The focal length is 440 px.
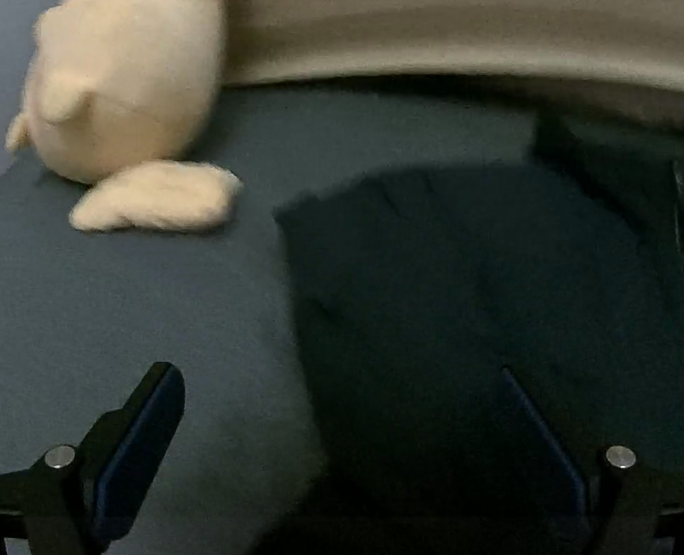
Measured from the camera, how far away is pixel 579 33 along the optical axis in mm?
327

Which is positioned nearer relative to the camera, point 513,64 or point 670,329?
point 670,329

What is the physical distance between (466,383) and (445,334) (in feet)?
0.087

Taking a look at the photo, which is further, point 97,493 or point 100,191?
point 100,191

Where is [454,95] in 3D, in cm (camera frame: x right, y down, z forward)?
(12.1, -19.2, 42.6)

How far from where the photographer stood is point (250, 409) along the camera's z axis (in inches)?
7.37

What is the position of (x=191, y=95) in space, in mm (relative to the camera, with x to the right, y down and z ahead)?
(-112, -134, 291)

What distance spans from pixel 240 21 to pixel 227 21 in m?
0.016

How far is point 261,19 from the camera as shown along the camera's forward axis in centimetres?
39.2

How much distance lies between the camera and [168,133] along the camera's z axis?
293 millimetres

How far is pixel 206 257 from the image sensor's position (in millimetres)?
256

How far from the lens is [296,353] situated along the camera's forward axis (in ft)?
0.687

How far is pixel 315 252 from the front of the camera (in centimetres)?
23.1

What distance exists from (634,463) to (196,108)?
0.334m

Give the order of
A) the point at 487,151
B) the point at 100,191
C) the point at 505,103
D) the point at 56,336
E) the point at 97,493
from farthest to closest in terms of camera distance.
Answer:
the point at 505,103 > the point at 487,151 > the point at 100,191 > the point at 56,336 > the point at 97,493

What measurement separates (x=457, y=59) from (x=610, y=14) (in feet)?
0.555

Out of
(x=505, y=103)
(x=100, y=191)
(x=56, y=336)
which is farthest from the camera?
(x=505, y=103)

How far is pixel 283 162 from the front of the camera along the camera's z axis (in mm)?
332

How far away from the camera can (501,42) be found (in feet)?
1.173

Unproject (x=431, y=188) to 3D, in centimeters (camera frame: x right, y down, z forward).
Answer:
(5.5, -5.4, 25.8)

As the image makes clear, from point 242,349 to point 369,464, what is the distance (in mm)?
88

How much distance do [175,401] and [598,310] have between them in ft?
0.670

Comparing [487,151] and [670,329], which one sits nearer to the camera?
[670,329]
